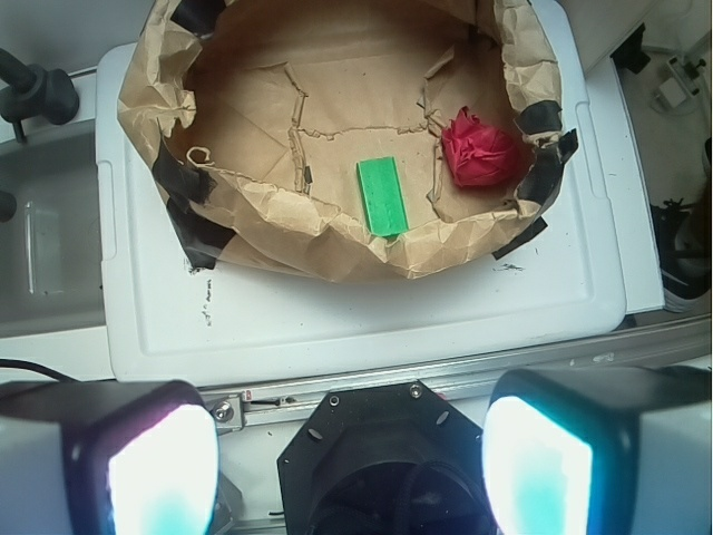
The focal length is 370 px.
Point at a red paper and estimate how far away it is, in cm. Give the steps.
Position in the image: (481, 153)
Endpoints: (460, 188), (497, 129)
Apparent span = √((497 − 460)² + (188 − 129)²) = 70 px
True span ≈ 4.9 cm
Distance = focal length × true span ÷ apparent span = 370 × 4.9 ÷ 70 = 25.9 cm
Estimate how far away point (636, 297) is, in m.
0.290
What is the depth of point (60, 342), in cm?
30.1
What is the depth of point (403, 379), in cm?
28.6
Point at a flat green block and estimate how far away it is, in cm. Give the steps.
Position in the image: (383, 195)
Endpoints: (363, 202), (403, 195)
Apparent span = √((403 − 363)² + (202 − 195)²) = 41 px
True span ≈ 3.1 cm
Distance = focal length × true span ÷ apparent span = 370 × 3.1 ÷ 41 = 28.0 cm
